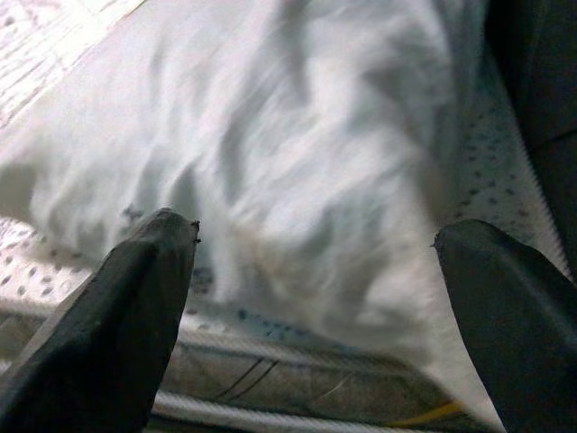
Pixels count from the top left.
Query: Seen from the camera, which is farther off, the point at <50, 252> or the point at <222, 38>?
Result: the point at <50, 252>
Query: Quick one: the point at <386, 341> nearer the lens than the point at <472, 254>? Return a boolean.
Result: false
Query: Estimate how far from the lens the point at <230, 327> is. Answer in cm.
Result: 25.5 cm
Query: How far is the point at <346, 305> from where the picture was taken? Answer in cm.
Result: 14.8 cm
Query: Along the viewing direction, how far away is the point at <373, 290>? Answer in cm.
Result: 13.8 cm
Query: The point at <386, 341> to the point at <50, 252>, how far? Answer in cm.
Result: 29.6 cm
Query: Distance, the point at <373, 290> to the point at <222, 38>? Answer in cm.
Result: 15.8 cm
